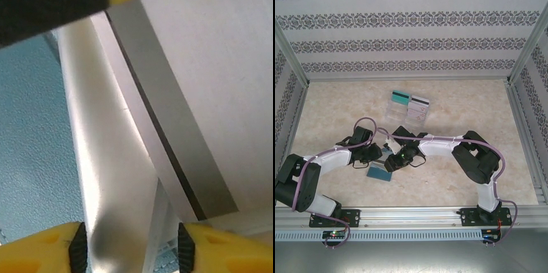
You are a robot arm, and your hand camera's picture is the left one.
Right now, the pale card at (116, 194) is 0.013 m from the gripper tips.
